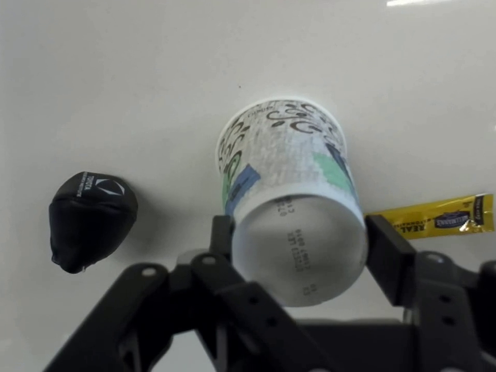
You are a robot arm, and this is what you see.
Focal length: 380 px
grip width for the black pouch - 5.1 cm.
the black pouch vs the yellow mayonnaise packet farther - The yellow mayonnaise packet.
